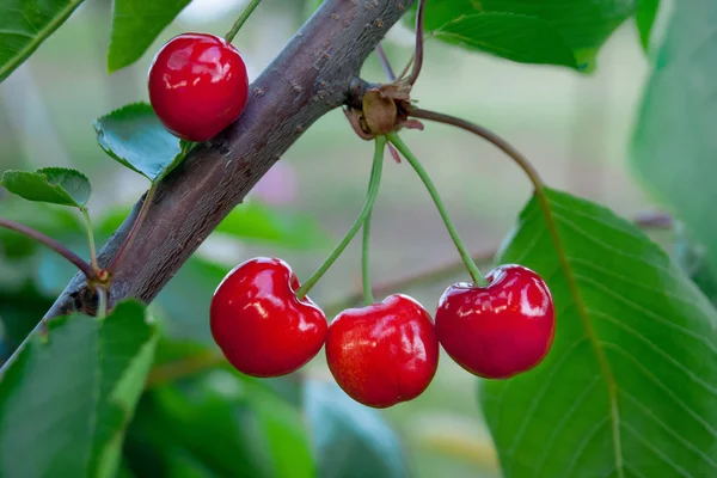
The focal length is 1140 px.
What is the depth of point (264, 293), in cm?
20.8
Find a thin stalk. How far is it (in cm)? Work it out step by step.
Position in the image: (367, 239)
Endpoints: (363, 301), (378, 141)
Apparent size = sqrt((378 - 363)^2 + (301 - 141)^2) = 161 px
Actual size ≈ 3.1 cm
Depth = focal length * actual size / apparent size = 1140 * 3.1 / 161 = 22.0 cm
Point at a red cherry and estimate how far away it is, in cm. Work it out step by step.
Position in the image: (497, 323)
Endpoints: (439, 341), (552, 304)
Apparent size = sqrt((552 - 439)^2 + (341 - 304)^2) = 119 px
Actual size ≈ 2.2 cm
Depth = focal length * actual size / apparent size = 1140 * 2.2 / 119 = 21.1 cm
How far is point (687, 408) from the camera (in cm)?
25.3
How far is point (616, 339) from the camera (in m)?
0.26
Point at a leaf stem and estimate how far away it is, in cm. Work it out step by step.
Position in the image: (555, 238)
Endpoints: (452, 116), (619, 460)
Apparent size = sqrt((619 - 452)^2 + (460 - 116)^2) = 382 px
Actual size ≈ 8.7 cm
Depth = focal length * actual size / apparent size = 1140 * 8.7 / 382 = 26.0 cm
